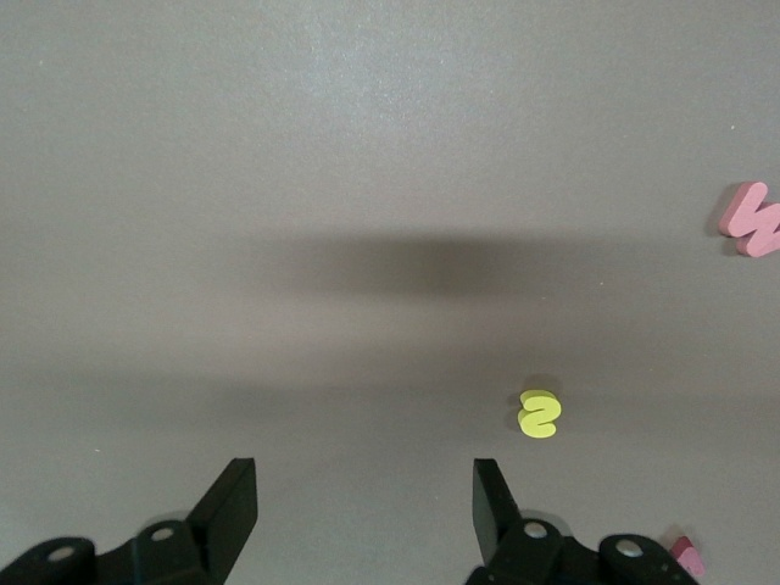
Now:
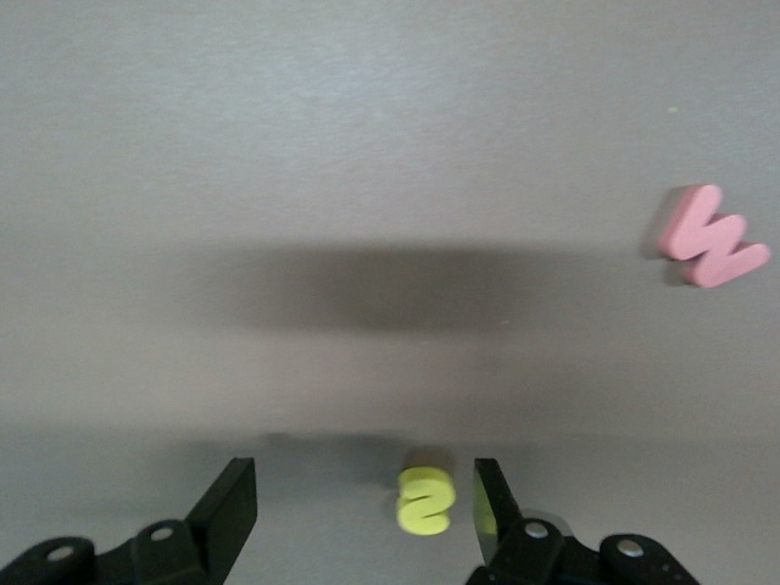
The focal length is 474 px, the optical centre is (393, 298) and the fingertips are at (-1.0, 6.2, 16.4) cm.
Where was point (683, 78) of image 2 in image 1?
[741, 103]
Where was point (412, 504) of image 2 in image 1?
[530, 415]
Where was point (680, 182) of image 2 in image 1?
[737, 179]
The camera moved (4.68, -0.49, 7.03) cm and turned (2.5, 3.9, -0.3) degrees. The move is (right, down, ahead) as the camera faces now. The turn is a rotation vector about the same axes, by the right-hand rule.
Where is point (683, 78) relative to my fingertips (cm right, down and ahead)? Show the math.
In image 1: (741, 103)
Lens distortion: small
Without the rotation = (741, 103) rotated by (-2.5, -3.9, 0.3) degrees = (689, 137)
Parallax in y = 137 - 78 = 59 px
Pixels from centre = 137 - 298 = -161 px
Depth = (focal length * move down - pixels from centre * move ahead) / parallax = (474 * (-0.49) - (-161) * 7.03) / 59 = (-232.26 - (-1131.83)) / 59 = 899.57 / 59 = 15.2 cm
Right of the camera = (x - centre x) * depth / focal length = (683 - 393) * 15.2 / 474 = 9.3 cm
Down from the camera = (y - centre y) * depth / focal length = (78 - 298) * 15.2 / 474 = -7.1 cm
From the fingertips = (right, down, depth) - fingertips = (9.3, -7.1, 15.2) - (-1.0, 6.2, 16.4) = (10.3, -13.3, -1.2) cm
If I closed now, would that point be between the fingertips? no
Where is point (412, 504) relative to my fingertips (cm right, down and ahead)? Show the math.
In image 1: (530, 415)
Lens distortion: small
Without the rotation = (530, 415) rotated by (-2.5, -3.9, 0.3) degrees = (496, 436)
Parallax in x = 496 - 412 = 84 px
Pixels from centre = 496 - 393 = 103 px
Depth = (focal length * move right - pixels from centre * move ahead) / parallax = (474 * 4.68 - 103 * 7.03) / 84 = (2218.32 - 724.09) / 84 = 1494.23 / 84 = 17.8 cm
Right of the camera = (x - centre x) * depth / focal length = (412 - 393) * 17.8 / 474 = 0.7 cm
Down from the camera = (y - centre y) * depth / focal length = (504 - 298) * 17.8 / 474 = 7.7 cm
From the fingertips = (right, down, depth) - fingertips = (0.7, 7.7, 17.8) - (-1.0, 6.2, 16.4) = (1.7, 1.5, 1.4) cm
If I closed now, would that point be between the fingertips? maybe
